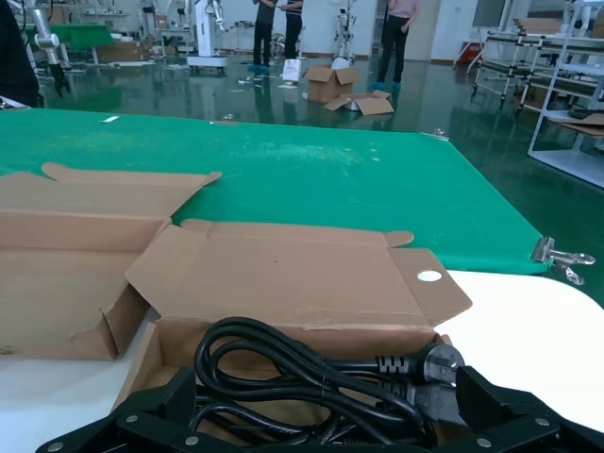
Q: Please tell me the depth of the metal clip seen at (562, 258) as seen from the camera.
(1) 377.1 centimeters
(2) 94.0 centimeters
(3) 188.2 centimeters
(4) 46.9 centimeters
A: 4
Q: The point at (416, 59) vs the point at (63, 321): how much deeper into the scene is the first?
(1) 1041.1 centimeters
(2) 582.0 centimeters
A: 2
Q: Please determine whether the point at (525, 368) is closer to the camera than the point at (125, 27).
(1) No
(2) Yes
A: 2
